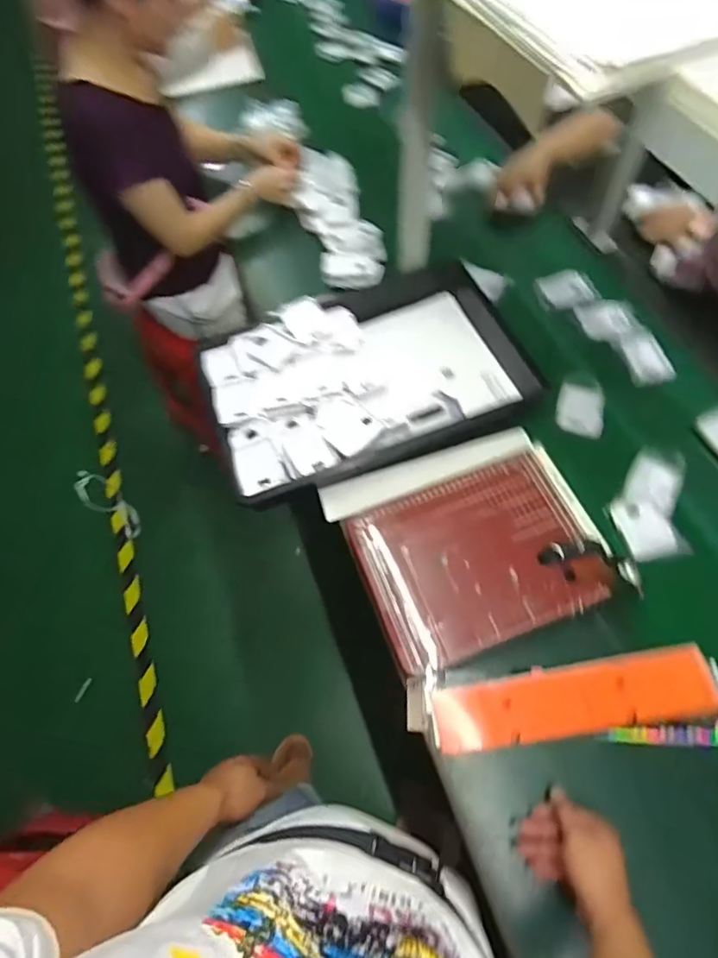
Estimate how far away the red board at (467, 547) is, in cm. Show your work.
Opposite edges: (374, 606), (588, 517)
Physical size ≈ 34.6 cm
Size in the image = √((588 - 374)² + (606 - 517)²) = 232 px
Focal length ≈ 510 px
Distance = focal length · physical size / size in the image = 510 · 34.6 / 232 = 76.1 cm
